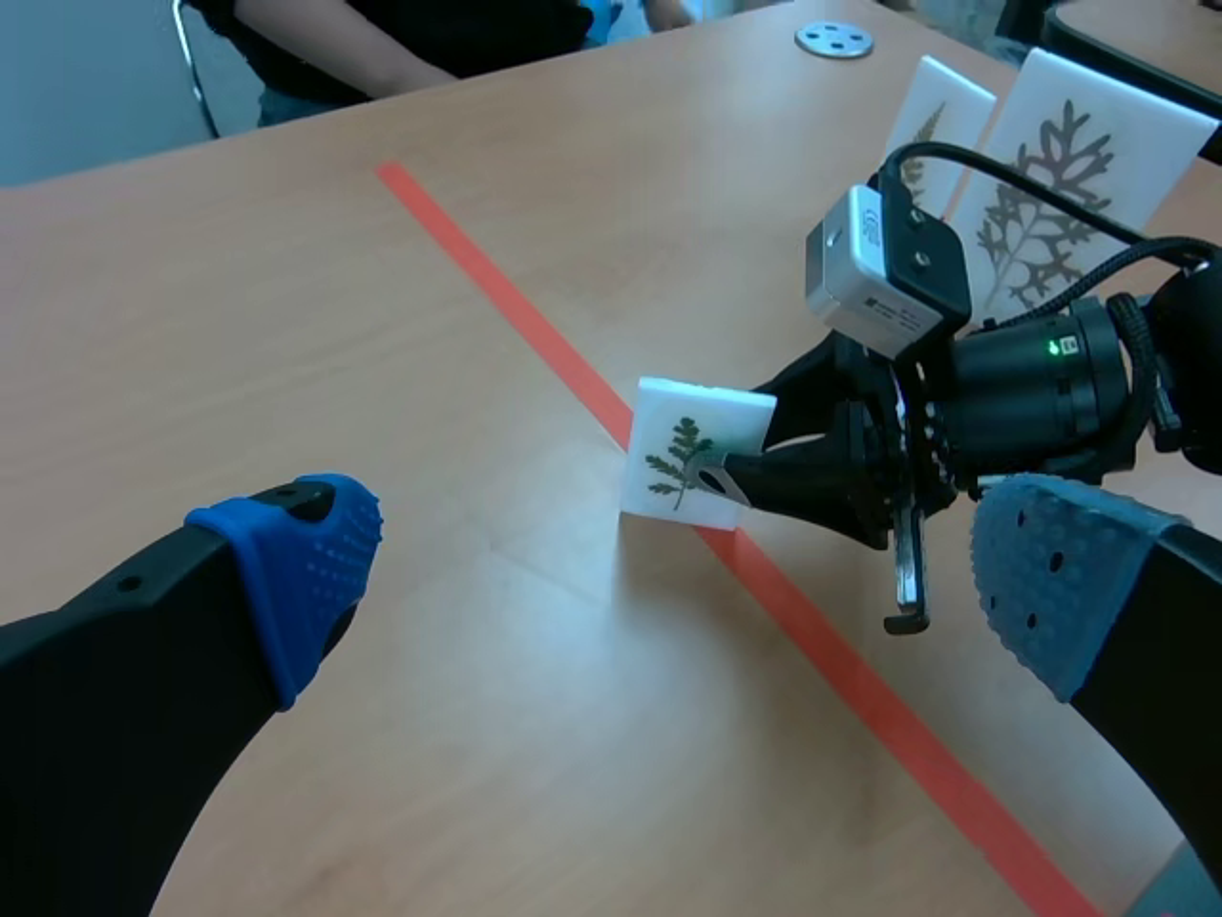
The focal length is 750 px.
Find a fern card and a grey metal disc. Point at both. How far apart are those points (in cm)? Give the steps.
Fern card: at (1110, 144), depth ≈ 37.2 cm
Grey metal disc: at (829, 39), depth ≈ 73.0 cm
Difference across the image ≈ 26.4 cm
Depth difference = 73.0 - 37.2 = 35.8 cm
Total distance = sqrt(difference across the image^2 + depth difference^2) = sqrt(26.4^2 + 35.8^2) = 44.5 cm
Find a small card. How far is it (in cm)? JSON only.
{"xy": [684, 421], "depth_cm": 30.9}
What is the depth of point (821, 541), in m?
0.362
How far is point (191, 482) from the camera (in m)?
0.361
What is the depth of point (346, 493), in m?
0.104
